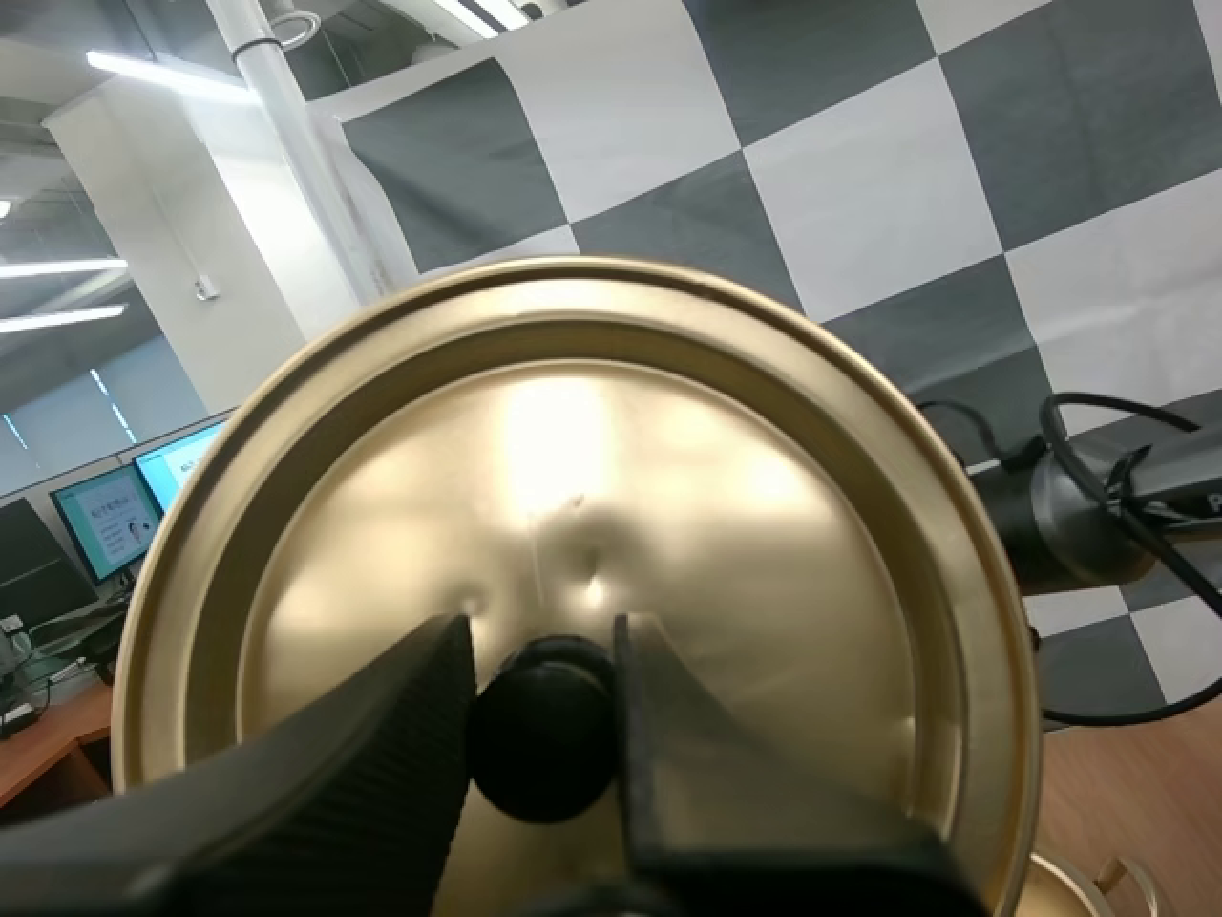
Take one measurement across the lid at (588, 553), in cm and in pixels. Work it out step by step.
Actual size ≈ 16.4 cm
Endpoints: (181, 494), (1020, 616)
Size in pixels = sqrt((1020 - 181)^2 + (616 - 494)^2) = 848 px
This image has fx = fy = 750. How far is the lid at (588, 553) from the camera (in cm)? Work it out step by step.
Distance = focal length * actual size / size in pixels = 750 * 16.4 / 848 = 14.5 cm
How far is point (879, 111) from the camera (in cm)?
57.3
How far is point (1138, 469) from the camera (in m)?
0.332
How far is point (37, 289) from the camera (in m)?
4.619
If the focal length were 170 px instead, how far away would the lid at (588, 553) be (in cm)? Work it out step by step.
Distance = focal length * actual size / size in pixels = 170 * 16.4 / 848 = 3.3 cm
